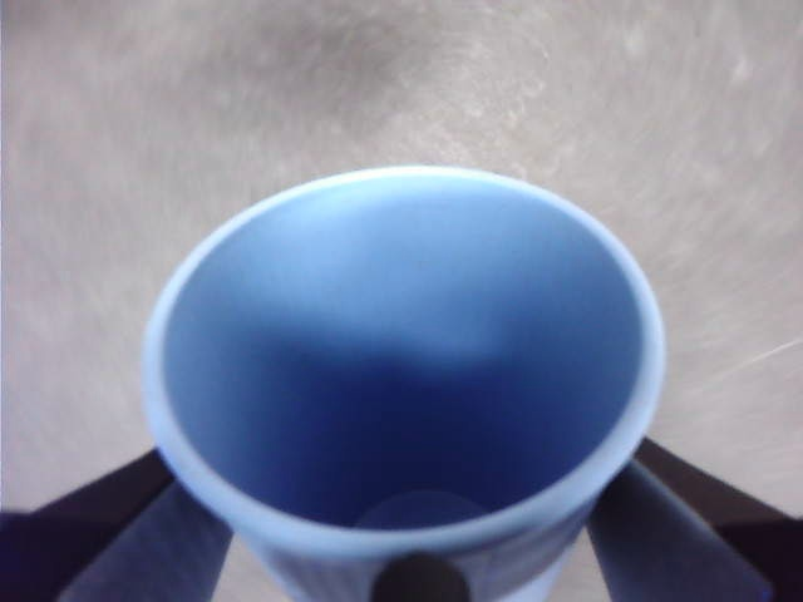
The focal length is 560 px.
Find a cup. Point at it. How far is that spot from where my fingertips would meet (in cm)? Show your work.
Where the fingertips would meet: at (410, 408), depth ≈ 13.4 cm
Cup: at (403, 360), depth ≈ 14.2 cm
Ahead = object depth - fingertip depth = 14.2 - 13.4 = 0.8 cm
Right of the fingertips ≈ -0.2 cm
Down from the fingertips ≈ -1.0 cm
Total distance = √(ahead² + right² + down²) = √(0.8² + (-0.2)² + (-1.0)²) = 1.3 cm
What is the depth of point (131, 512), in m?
0.089
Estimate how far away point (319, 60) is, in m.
0.254
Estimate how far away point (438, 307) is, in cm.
13.2
